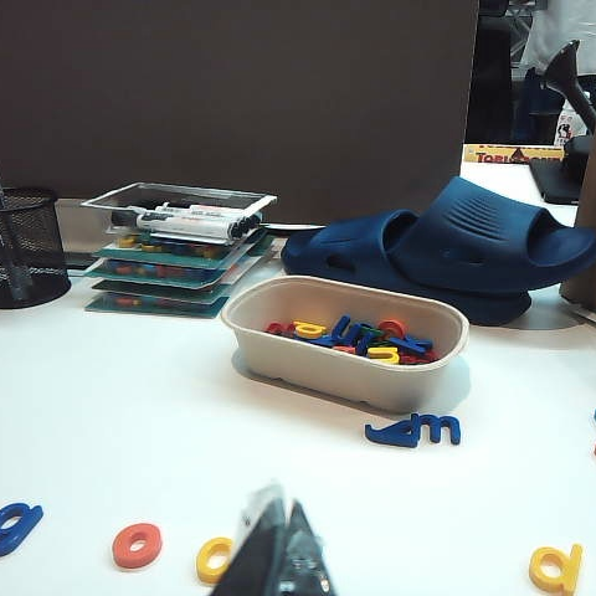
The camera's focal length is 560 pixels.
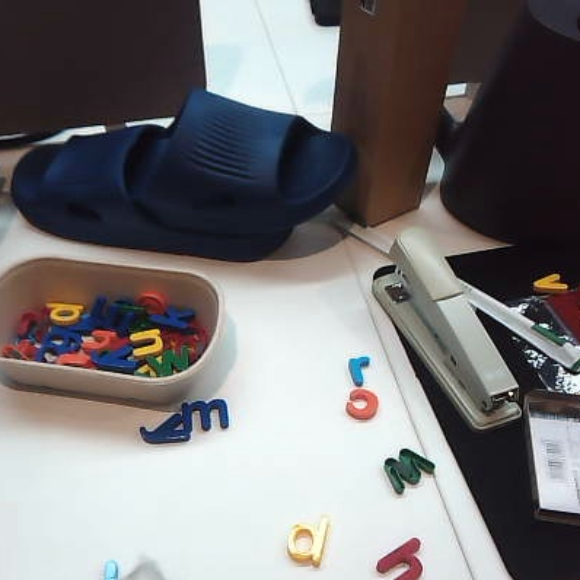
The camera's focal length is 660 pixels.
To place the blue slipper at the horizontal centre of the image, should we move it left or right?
right
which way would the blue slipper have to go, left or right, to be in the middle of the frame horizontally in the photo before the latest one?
left
